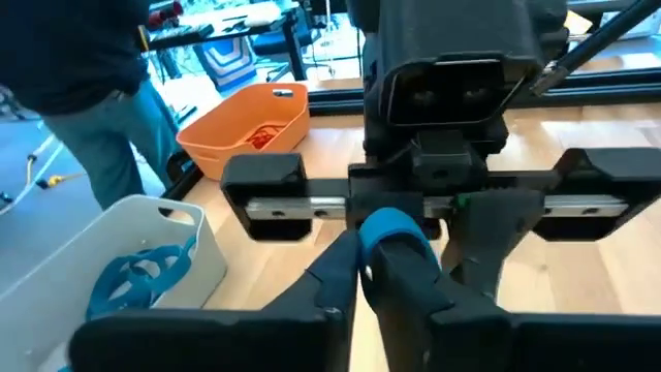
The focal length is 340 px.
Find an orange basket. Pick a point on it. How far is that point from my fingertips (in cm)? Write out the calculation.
Where the fingertips would meet: at (364, 247), depth ≈ 11.0 cm
Orange basket: at (258, 123), depth ≈ 63.0 cm
Ahead = object depth - fingertip depth = 63.0 - 11.0 = 52.0 cm
Right of the fingertips ≈ -15.1 cm
Down from the fingertips ≈ -14.3 cm
Straight-line distance = sqrt(ahead^2 + right^2 + down^2) = sqrt(52.0^2 + (-15.1)^2 + (-14.3)^2) = 56.0 cm
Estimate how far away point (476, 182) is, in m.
0.139
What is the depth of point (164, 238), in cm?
40.2
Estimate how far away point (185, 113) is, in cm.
309.6
